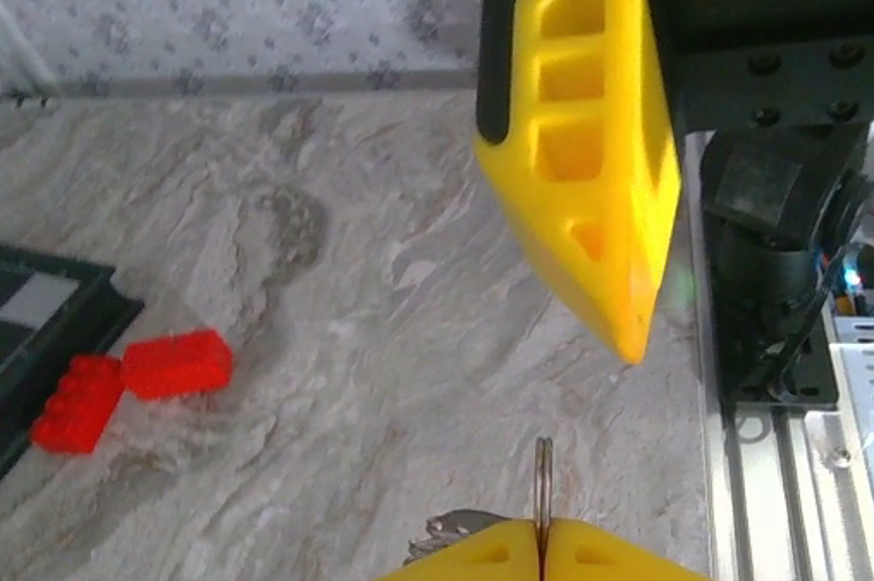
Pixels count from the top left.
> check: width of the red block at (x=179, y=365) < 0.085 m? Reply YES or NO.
YES
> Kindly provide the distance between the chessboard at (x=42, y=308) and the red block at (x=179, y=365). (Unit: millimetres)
119 mm
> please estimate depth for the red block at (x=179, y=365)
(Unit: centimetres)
43.1 cm
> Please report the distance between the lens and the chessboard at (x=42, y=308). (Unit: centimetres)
45.9 cm
